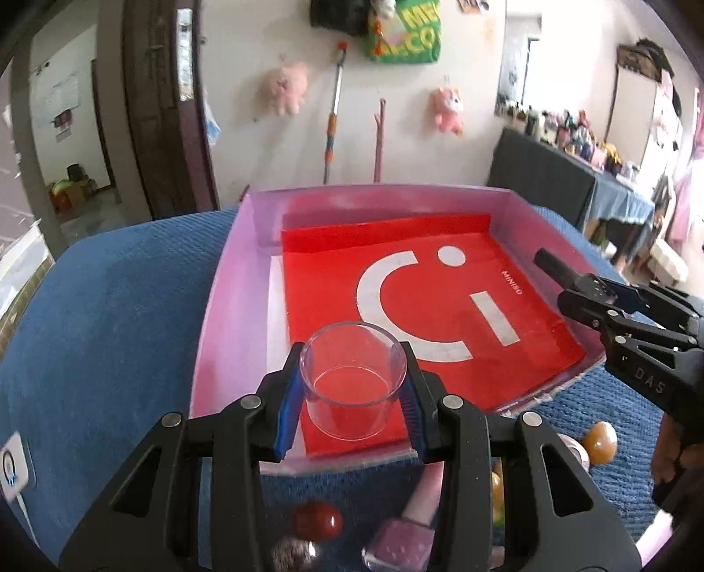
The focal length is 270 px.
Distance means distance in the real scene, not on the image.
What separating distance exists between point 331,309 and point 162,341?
15.5 centimetres

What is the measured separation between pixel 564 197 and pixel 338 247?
3.927 feet

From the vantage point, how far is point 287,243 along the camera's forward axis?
0.271m

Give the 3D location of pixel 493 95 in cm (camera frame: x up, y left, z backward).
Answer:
(99.6, -77.7, -105.6)

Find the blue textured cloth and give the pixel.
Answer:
(110, 317)

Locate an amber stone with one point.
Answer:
[599, 440]

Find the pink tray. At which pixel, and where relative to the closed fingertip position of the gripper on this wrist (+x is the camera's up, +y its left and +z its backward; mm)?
(229,317), offset (12, 77, -30)

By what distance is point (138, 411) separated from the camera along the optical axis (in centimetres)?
14.2

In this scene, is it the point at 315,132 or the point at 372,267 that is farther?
the point at 315,132

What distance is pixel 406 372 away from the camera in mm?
94

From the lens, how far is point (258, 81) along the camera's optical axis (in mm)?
880

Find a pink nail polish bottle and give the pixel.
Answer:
(411, 528)

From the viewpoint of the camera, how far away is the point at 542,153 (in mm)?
957

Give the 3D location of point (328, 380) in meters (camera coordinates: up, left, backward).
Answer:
(-0.047, 0.010, -0.123)

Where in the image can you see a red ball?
(317, 519)

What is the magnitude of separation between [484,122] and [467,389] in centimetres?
150.7

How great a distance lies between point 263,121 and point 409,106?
67.3cm

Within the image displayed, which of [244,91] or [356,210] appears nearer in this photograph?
[356,210]

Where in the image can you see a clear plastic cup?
[352, 374]

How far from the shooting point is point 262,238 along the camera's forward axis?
0.277 meters

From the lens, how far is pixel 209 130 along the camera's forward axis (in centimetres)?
63.4

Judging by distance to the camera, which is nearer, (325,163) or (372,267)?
(372,267)

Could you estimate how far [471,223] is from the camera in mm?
306
